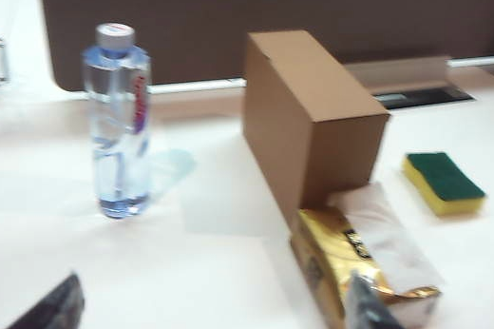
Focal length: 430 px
Operator: Is there more horizontal room between the tissue pack and the right edge of the photo than between it and the left edge?
Robot: No.
Operator: To increase the gap between the bottle at (121, 127) and the tissue pack by moving only the bottle at (121, 127), do I sweep it right or left in the image?
Robot: Left.
Operator: Turn the image a quarter turn anticlockwise: which of the tissue pack or the bottle at (121, 127) is then nearer the right-hand edge?
Robot: The tissue pack.
Operator: Scanning the photo from top to bottom, do you reach the tissue pack after the bottle at (121, 127)?
Robot: Yes.
